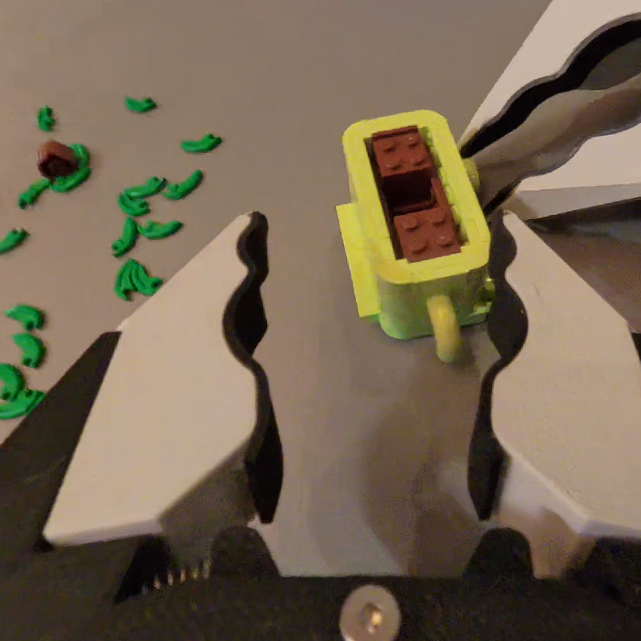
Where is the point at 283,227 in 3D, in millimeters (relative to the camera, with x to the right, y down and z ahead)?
(-13, -41, 214)

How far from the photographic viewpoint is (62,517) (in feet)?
0.229

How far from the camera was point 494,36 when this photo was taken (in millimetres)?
225

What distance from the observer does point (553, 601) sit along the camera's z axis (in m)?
0.052

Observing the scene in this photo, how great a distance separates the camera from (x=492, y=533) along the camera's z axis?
0.062 metres

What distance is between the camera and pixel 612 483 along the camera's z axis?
6.5cm

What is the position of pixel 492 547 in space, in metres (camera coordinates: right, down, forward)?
(0.021, 0.026, 0.061)

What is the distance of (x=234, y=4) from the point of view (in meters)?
0.284

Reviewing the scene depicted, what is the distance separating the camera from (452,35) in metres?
0.232

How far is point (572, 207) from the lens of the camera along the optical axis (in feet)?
0.514

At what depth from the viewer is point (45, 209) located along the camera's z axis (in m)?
0.253
